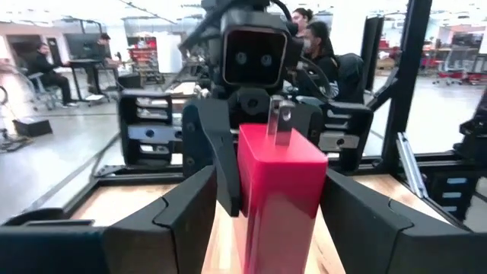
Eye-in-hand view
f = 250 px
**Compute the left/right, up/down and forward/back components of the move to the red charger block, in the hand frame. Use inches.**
right by 0.1 / up by 0.6 / back by 0.7

